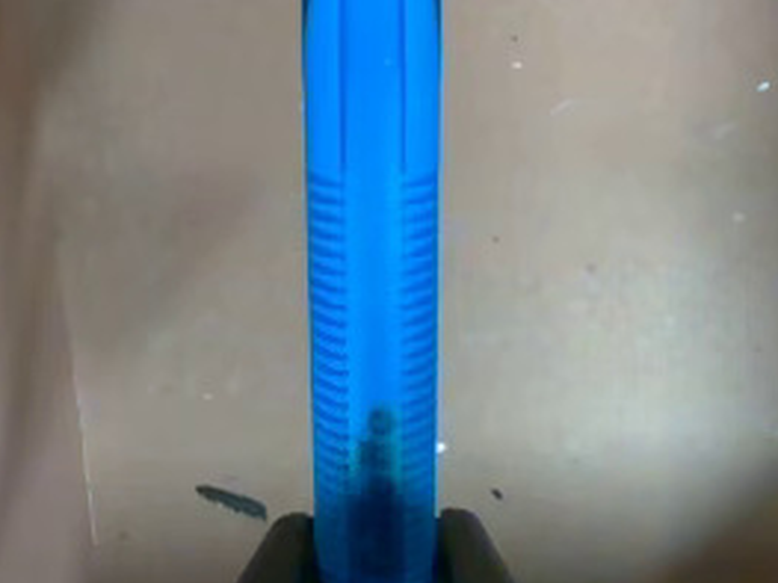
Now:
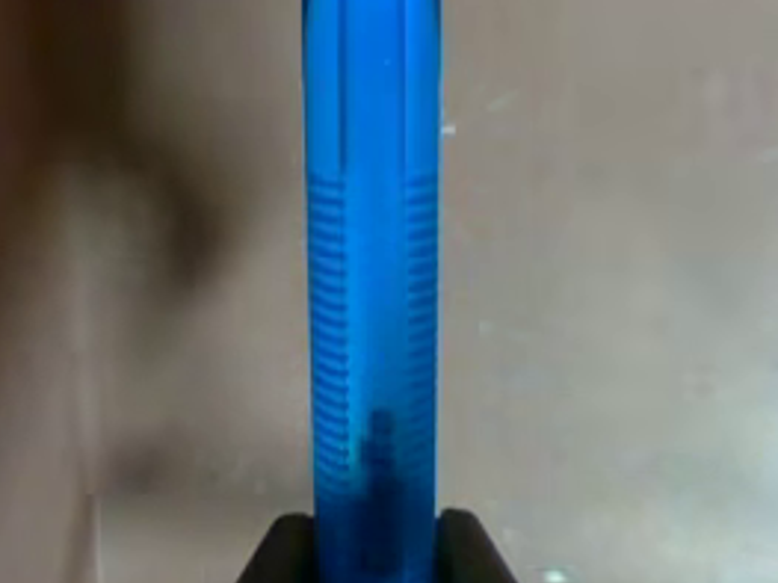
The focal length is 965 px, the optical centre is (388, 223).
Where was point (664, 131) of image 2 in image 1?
[488, 98]
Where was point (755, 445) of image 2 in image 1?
[579, 330]
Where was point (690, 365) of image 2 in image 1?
[525, 272]
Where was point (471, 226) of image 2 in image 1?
hidden
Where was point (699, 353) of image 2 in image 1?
[530, 262]
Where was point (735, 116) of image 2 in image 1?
[537, 84]
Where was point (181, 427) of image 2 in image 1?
[146, 348]
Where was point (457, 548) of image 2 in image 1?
on the gripper
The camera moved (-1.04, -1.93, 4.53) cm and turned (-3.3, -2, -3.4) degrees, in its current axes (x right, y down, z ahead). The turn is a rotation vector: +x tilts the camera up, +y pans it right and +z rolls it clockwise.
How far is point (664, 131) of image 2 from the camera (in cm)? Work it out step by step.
Match in image 1: (488, 98)
Lens distortion: small
Corrected for the turn = (488, 98) rotated by (3.3, 2, 3.4) degrees = (532, 48)
Shift in x = 532 - 664 = -132 px
Pixels from centre = 532 - 388 = 144 px
Depth = (focal length * move right - pixels from centre * move ahead) / shift = (965 * (-1.04) - 144 * 4.53) / (-132) = (-1003.6 - 652.32) / (-132) = -1655.92 / (-132) = 12.5 cm
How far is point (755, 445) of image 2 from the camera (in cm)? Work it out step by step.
Match in image 1: (579, 330)
Lens distortion: small
Corrected for the turn = (579, 330) rotated by (3.3, 2, 3.4) degrees = (608, 287)
Shift in y = 287 - 445 = -158 px
Pixels from centre = 287 - 223 = 64 px
Depth = (focal length * move down - pixels from centre * move ahead) / shift = (965 * (-1.93) - 64 * 4.53) / (-158) = (-1862.45 - 289.92) / (-158) = -2152.37 / (-158) = 13.6 cm
